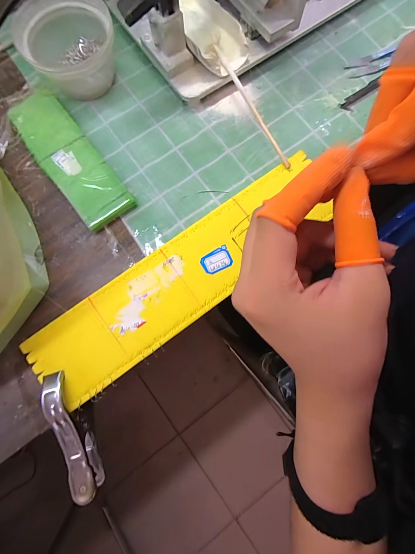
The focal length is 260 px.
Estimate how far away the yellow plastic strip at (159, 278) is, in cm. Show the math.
Opposite edges: (27, 361), (310, 161)
Real size ~ 35.4 cm
Size in the image = sqrt((310 - 27)**2 + (361 - 161)**2) = 347 px
Distance from the camera = focal length * real size / size in the image = 260 * 35.4 / 347 = 26.5 cm
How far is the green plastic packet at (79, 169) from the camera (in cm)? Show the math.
Opposite edges: (22, 99), (115, 219)
Real size ~ 16.8 cm
Size in the image = sqrt((115 - 22)**2 + (219 - 99)**2) = 152 px
Distance from the camera = focal length * real size / size in the image = 260 * 16.8 / 152 = 28.7 cm
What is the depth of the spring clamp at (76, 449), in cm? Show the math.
Opposite edges: (49, 374), (91, 501)
Real size ~ 12.7 cm
Size in the image = sqrt((91 - 49)**2 + (501 - 374)**2) = 134 px
Distance from the camera = focal length * real size / size in the image = 260 * 12.7 / 134 = 24.6 cm
